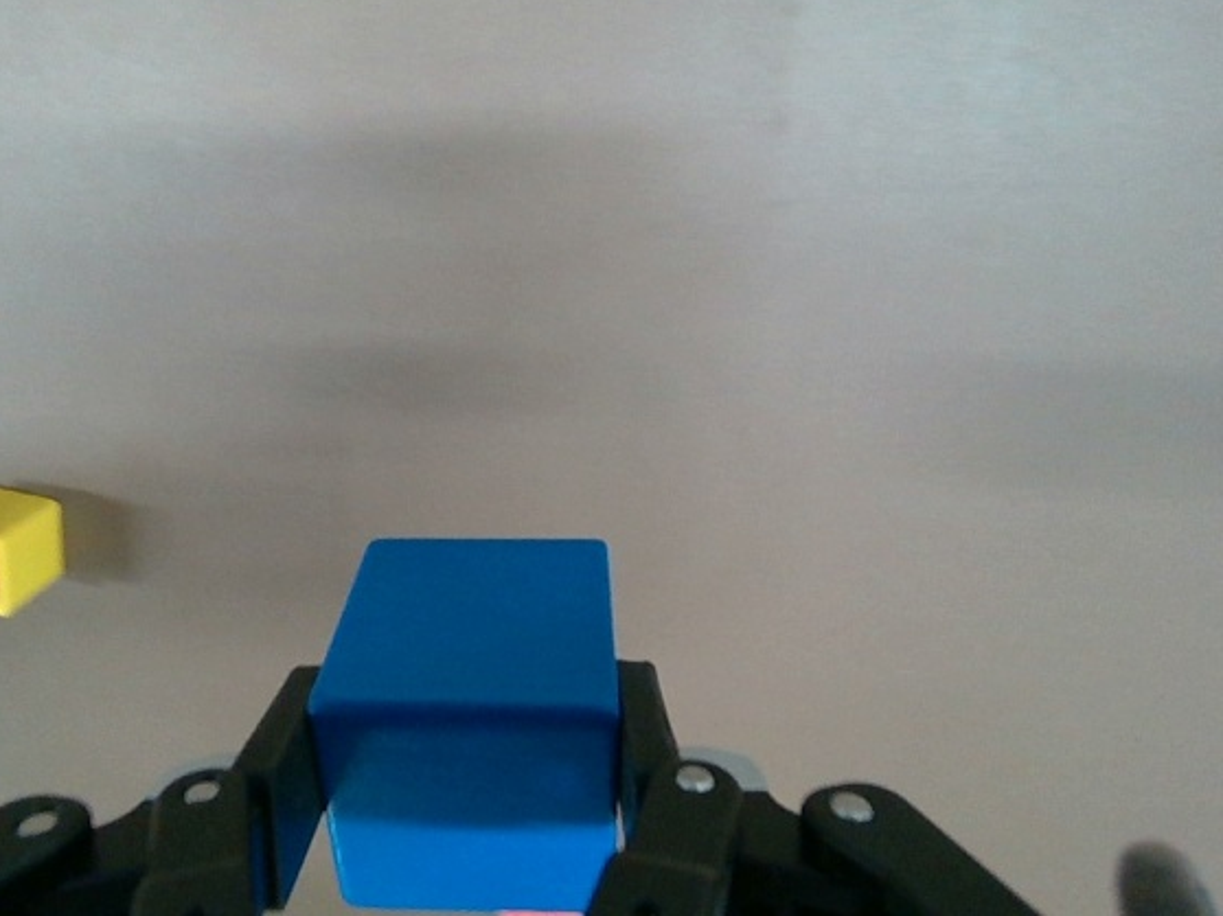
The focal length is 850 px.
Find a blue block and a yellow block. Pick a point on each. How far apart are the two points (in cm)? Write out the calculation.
Blue block: at (465, 695), depth: about 13.4 cm
Yellow block: at (23, 522), depth: about 46.4 cm
Offset across the image: about 26.9 cm
Depth offset = 46.4 - 13.4 = 33.0 cm
Distance = sqrt(offset across the image^2 + depth offset^2) = sqrt(26.9^2 + 33.0^2) = 42.6 cm
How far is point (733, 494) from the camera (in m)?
0.429
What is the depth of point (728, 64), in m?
0.368
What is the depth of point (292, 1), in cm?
38.7
